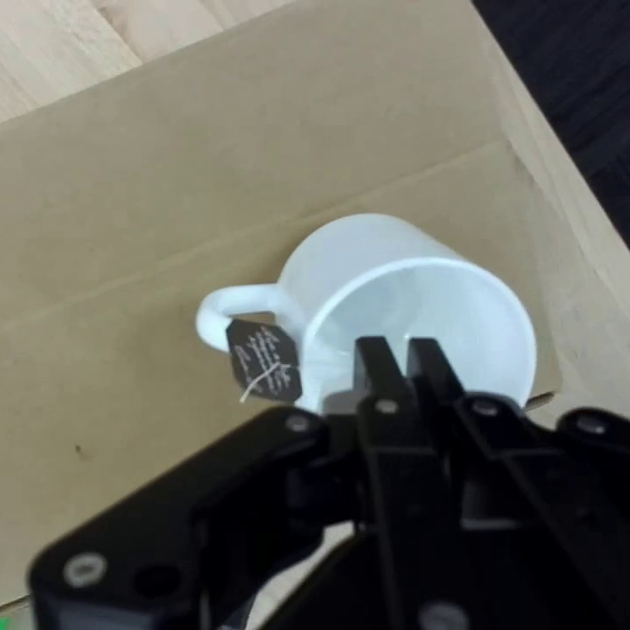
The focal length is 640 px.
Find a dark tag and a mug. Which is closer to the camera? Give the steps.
Dark tag: pixel (263, 346), depth ≈ 20.8 cm
Mug: pixel (383, 300), depth ≈ 28.2 cm
Compare the depths: 20.8 < 28.2
Closer: dark tag
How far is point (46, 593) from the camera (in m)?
0.079
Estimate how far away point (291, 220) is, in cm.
27.6
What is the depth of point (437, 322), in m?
0.259
